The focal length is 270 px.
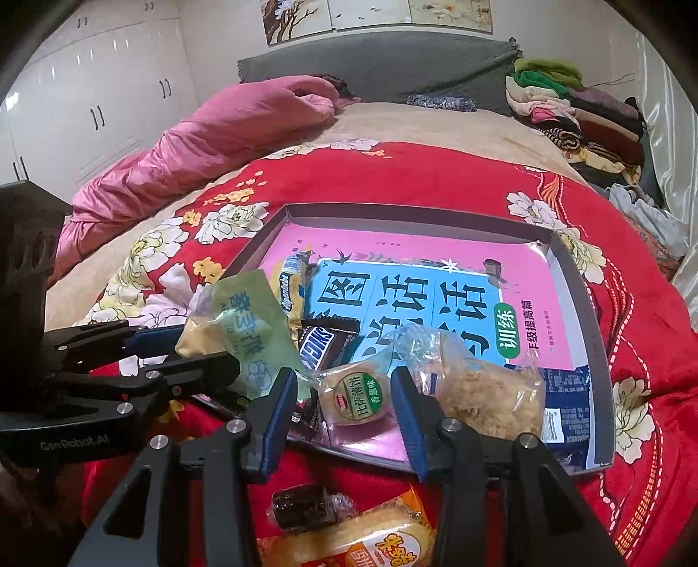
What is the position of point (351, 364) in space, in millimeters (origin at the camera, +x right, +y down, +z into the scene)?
(3, 32, 142)

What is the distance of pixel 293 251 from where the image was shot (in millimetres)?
267

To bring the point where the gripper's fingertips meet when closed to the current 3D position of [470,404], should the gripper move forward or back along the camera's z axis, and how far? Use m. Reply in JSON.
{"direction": "back", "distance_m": 0.030}

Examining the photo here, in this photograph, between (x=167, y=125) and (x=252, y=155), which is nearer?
(x=252, y=155)

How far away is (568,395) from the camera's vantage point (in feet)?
0.360

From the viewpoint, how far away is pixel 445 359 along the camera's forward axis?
0.118 m

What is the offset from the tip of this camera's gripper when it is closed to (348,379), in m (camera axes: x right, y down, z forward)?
(0.000, 0.002, 0.006)

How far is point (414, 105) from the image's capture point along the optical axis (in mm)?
1269

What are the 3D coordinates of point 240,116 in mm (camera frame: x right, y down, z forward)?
(-277, -492, 530)

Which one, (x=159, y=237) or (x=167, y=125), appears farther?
(x=167, y=125)

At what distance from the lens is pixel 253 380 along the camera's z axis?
0.140 meters

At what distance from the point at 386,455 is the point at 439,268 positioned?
160 mm

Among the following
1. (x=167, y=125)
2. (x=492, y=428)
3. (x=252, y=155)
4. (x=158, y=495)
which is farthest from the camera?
(x=167, y=125)

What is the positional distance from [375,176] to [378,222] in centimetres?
16.4

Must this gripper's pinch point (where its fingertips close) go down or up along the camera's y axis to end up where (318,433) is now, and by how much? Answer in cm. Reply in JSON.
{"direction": "down", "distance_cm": 3.7}

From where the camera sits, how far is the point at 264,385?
0.141 m

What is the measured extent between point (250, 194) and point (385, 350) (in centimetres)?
35.8

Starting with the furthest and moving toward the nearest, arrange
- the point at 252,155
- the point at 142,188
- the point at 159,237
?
the point at 252,155 → the point at 142,188 → the point at 159,237

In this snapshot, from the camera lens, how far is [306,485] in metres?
0.117

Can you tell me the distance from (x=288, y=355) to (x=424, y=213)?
0.194 meters

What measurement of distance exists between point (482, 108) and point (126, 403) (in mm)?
2043

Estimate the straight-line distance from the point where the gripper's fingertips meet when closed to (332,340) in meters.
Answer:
0.048

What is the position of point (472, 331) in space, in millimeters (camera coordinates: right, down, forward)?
(92, 19, 180)

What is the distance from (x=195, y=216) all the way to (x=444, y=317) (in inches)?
14.28

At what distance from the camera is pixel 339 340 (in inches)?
6.92

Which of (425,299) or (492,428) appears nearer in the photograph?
(492,428)

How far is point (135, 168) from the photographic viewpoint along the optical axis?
0.461 meters
